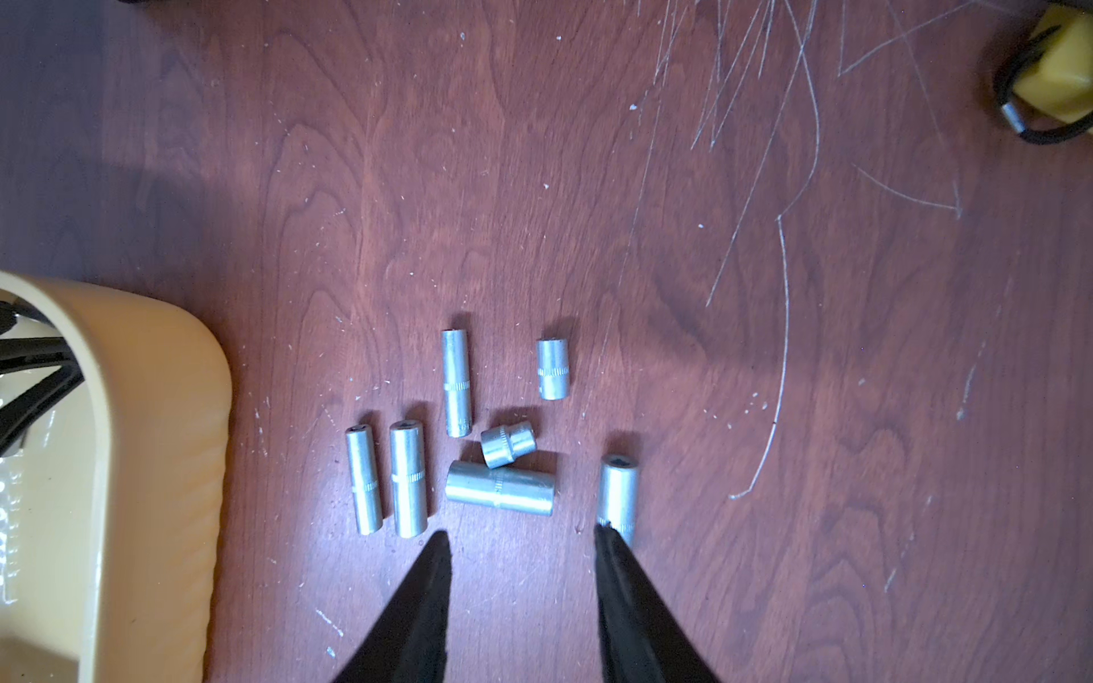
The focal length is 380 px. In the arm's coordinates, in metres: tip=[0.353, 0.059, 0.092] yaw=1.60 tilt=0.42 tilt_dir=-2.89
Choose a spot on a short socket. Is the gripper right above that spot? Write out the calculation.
Short socket: pixel (510, 439)
Where the gripper would land: (551, 445)
Error right in the picture ≈ -0.017 m
Error up in the picture ≈ 0.005 m
Picture right, in the arm's axes = (cos(yaw), sin(yaw)) = (cos(1.60), sin(1.60)) = (-0.029, 1.000)
Picture up, in the arm's axes = (-sin(yaw), cos(yaw)) = (-1.000, -0.029)
Move = error right × picture right + error up × picture up = -0.017 × (-0.029, 1.000) + 0.005 × (-1.000, -0.029) = (-0.005, -0.017) m
Goal = tip + move = (0.353, 0.059) + (-0.005, -0.017) = (0.348, 0.042) m
Distance to move = √((-0.005)² + (-0.017)²) = 0.018 m
Lined up (within 0.02 m)? 0.018 < 0.02, so yes
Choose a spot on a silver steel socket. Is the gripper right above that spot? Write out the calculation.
Silver steel socket: pixel (506, 489)
Where the gripper would land: (551, 445)
Error right in the picture ≈ -0.017 m
Error up in the picture ≈ -0.014 m
Picture right, in the arm's axes = (cos(yaw), sin(yaw)) = (cos(1.60), sin(1.60)) = (-0.029, 1.000)
Picture up, in the arm's axes = (-sin(yaw), cos(yaw)) = (-1.000, -0.029)
Move = error right × picture right + error up × picture up = -0.017 × (-0.029, 1.000) + (-0.014) × (-1.000, -0.029) = (0.014, -0.017) m
Goal = tip + move = (0.353, 0.059) + (0.014, -0.017) = (0.367, 0.042) m
Distance to move = √(0.014² + (-0.017)²) = 0.022 m
Lined up (within 0.02 m)? 0.022 ≥ 0.02, so no
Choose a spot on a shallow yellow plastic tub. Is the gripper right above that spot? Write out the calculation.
Shallow yellow plastic tub: pixel (111, 480)
Where the gripper would land: (551, 445)
Error right in the picture ≈ -0.154 m
Error up in the picture ≈ -0.001 m
Picture right, in the arm's axes = (cos(yaw), sin(yaw)) = (cos(1.60), sin(1.60)) = (-0.029, 1.000)
Picture up, in the arm's axes = (-sin(yaw), cos(yaw)) = (-1.000, -0.029)
Move = error right × picture right + error up × picture up = -0.154 × (-0.029, 1.000) + (-0.001) × (-1.000, -0.029) = (0.005, -0.154) m
Goal = tip + move = (0.353, 0.059) + (0.005, -0.154) = (0.358, -0.095) m
Distance to move = √(0.005² + (-0.154)²) = 0.154 m
Lined up (within 0.02 m)? 0.154 ≥ 0.02, so no
